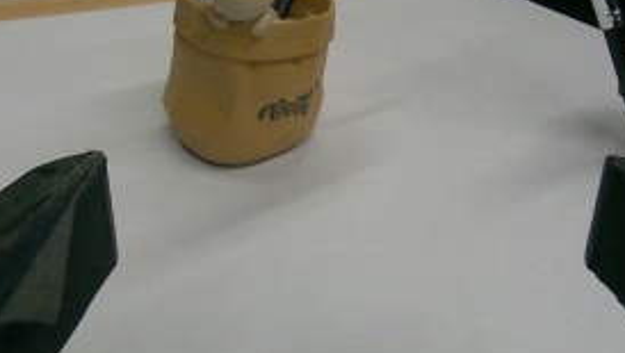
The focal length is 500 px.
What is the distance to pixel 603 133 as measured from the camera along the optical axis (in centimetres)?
34.8

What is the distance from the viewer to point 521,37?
0.48m

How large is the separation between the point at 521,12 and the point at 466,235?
15.85 inches

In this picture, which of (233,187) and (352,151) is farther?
(352,151)

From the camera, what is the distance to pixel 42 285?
6.9 cm

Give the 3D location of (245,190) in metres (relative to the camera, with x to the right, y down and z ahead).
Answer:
(-0.033, 0.006, 0.242)

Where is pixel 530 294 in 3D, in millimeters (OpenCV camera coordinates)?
(94, 51, 219)

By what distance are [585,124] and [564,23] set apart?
0.23m

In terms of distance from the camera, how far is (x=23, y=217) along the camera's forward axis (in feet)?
0.22

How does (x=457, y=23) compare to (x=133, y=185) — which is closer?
(x=133, y=185)

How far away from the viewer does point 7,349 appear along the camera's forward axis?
64 millimetres

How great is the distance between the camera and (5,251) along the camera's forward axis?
0.203ft

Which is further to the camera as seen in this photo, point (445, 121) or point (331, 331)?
point (445, 121)

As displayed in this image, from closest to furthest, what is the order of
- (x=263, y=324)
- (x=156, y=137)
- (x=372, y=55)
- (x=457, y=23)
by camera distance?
1. (x=263, y=324)
2. (x=156, y=137)
3. (x=372, y=55)
4. (x=457, y=23)

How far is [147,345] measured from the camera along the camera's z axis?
17.1 cm

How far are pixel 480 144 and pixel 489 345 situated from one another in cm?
14.7

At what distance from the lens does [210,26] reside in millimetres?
210

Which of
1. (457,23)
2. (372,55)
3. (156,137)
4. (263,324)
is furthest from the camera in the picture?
(457,23)

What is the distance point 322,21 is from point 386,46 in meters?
0.19

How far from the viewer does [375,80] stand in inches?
14.03

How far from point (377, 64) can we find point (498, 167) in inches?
5.15

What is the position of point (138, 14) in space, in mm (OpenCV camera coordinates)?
(-138, -128, 382)

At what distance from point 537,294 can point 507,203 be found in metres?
0.06
